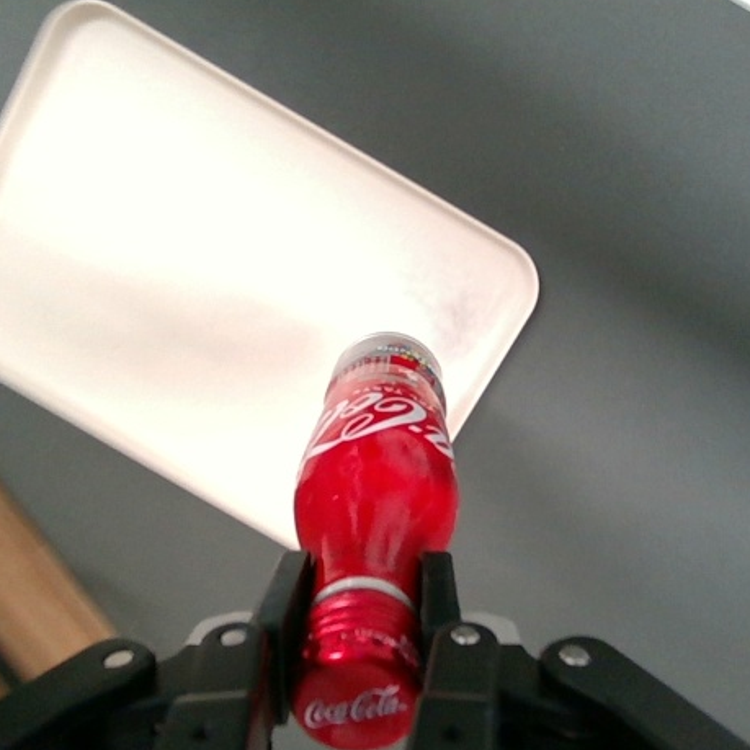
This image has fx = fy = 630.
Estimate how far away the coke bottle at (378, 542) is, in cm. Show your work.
Physical size ~ 3.8 cm
Edges: (299, 542), (448, 543)
Size in pixels = sqrt((448 - 299)**2 + (543 - 542)**2) = 149 px
Depth = focal length * physical size / size in pixels = 630 * 3.8 / 149 = 16.1 cm
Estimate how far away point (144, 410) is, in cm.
46.0
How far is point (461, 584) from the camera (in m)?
0.471
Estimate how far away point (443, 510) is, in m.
0.164
